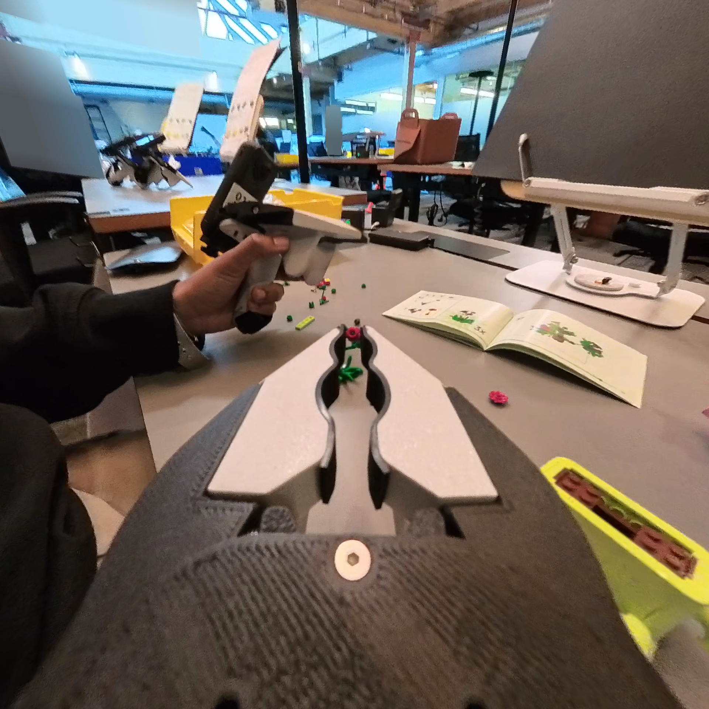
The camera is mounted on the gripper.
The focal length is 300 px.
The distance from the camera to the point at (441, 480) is 2.6in.
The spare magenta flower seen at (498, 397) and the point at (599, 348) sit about 5.7in from each other.
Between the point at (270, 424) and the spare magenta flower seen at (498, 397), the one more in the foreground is the point at (270, 424).
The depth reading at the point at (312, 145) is 191.7in.
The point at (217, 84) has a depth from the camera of 192.2in.
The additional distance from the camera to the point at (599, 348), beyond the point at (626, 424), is 2.9in.
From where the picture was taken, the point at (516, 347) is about 11.7in away.
